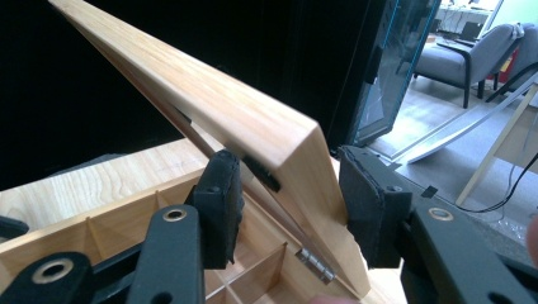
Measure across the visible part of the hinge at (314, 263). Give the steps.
True size ≈ 4.0 cm
Edges: (298, 249), (332, 280)
Size in pixels = √((332 − 298)² + (280 − 249)²) = 46 px
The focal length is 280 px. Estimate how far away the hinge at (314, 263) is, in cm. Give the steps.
Distance from the camera = focal length × true size / size in pixels = 280 × 4.0 / 46 = 24.3 cm
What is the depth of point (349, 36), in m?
1.26
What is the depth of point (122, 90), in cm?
115.3
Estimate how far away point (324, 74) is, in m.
1.42
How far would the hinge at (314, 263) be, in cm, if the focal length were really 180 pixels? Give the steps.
Distance from the camera = focal length × true size / size in pixels = 180 × 4.0 / 46 = 15.7 cm
